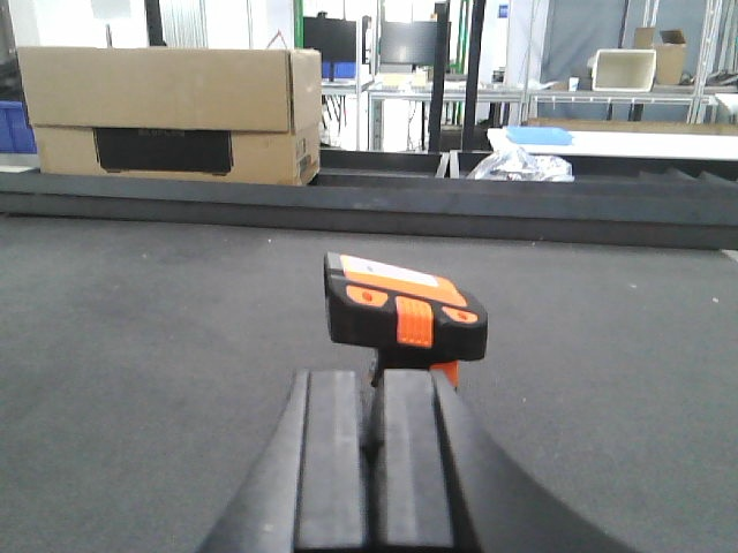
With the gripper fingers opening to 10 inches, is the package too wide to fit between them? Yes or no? no
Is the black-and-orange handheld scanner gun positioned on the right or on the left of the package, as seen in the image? right
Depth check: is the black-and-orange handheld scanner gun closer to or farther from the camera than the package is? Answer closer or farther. closer
